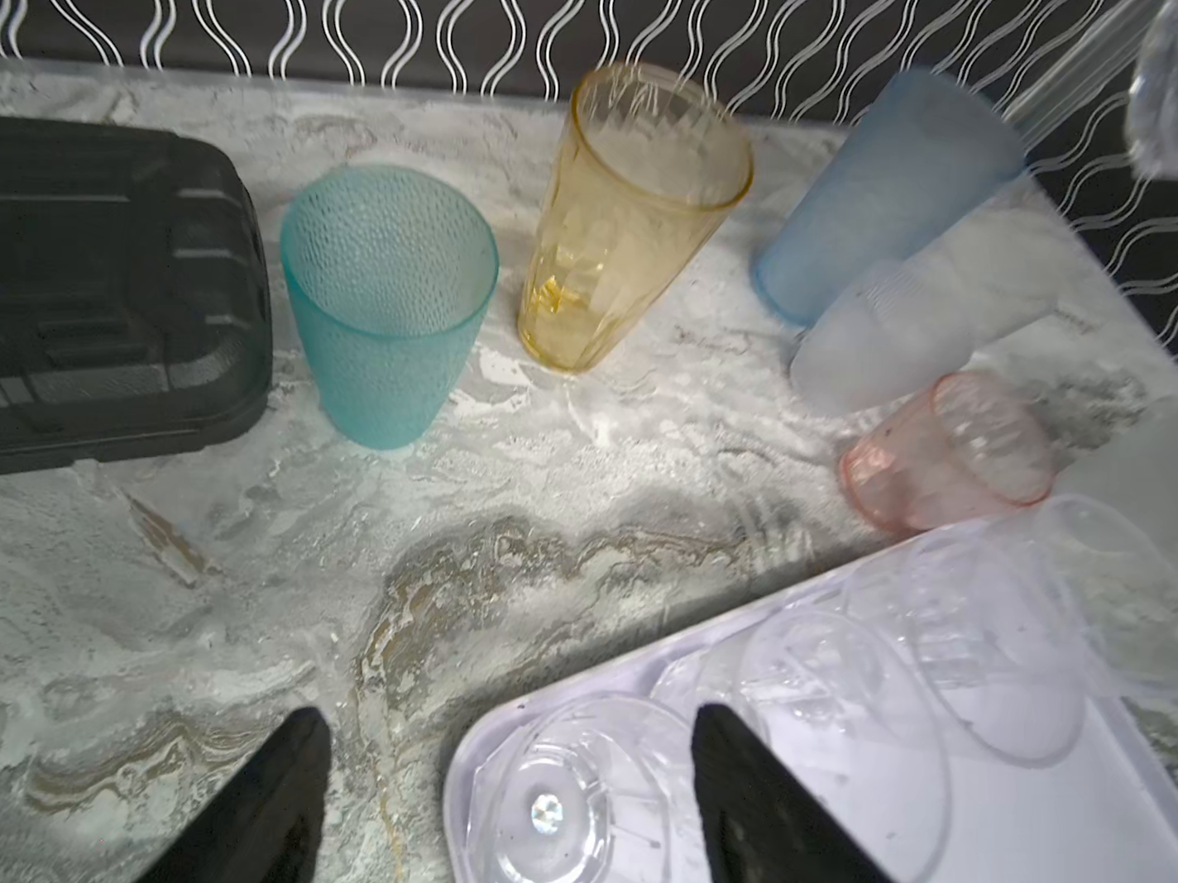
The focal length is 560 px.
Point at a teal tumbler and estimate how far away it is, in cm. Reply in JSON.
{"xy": [387, 241], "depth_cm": 24.0}
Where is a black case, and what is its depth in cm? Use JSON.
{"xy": [1, 287], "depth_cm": 21.1}
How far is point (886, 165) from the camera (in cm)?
31.1
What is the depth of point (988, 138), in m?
0.312
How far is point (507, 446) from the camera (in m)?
0.311
